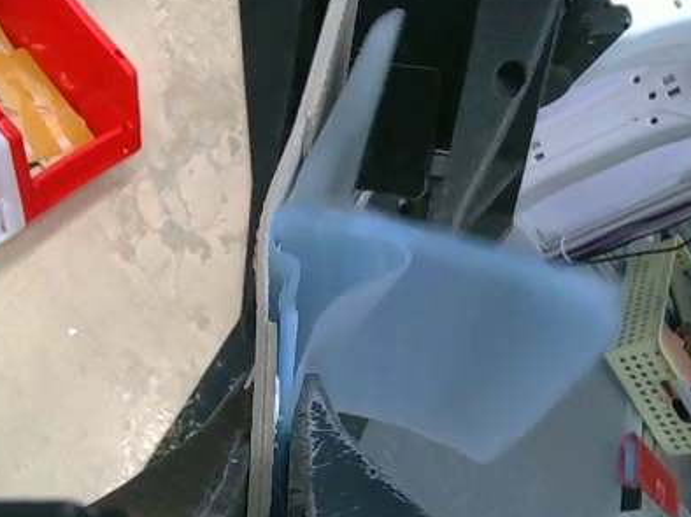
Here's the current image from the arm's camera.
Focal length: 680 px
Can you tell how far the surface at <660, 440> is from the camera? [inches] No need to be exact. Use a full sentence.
From where the picture was taken, the surface at <660, 440> is about 38in away.
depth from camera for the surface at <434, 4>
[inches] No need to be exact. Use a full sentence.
The scene depth at the surface at <434, 4> is 8in.
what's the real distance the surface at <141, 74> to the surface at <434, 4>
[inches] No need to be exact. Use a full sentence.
The direct distance between the surface at <141, 74> and the surface at <434, 4> works out to 18in.
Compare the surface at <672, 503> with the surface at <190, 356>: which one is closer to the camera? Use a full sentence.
Of the surface at <672, 503> and the surface at <190, 356>, the shallower in depth is the surface at <190, 356>.
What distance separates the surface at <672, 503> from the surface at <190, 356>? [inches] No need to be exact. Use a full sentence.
The distance of the surface at <672, 503> from the surface at <190, 356> is about 28in.
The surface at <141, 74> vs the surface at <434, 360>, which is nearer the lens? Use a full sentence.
Of the surface at <141, 74> and the surface at <434, 360>, the camera is closer to the surface at <434, 360>.
